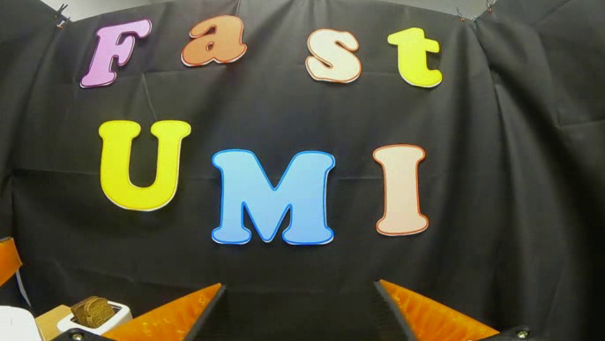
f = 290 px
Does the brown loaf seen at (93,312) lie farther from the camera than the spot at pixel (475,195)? No
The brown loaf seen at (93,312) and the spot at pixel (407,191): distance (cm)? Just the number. 92.4
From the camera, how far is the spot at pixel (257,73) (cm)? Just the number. 86.5
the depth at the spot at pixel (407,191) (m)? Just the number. 0.823
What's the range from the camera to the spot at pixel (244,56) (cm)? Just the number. 86.8
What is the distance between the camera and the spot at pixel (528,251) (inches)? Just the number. 23.7
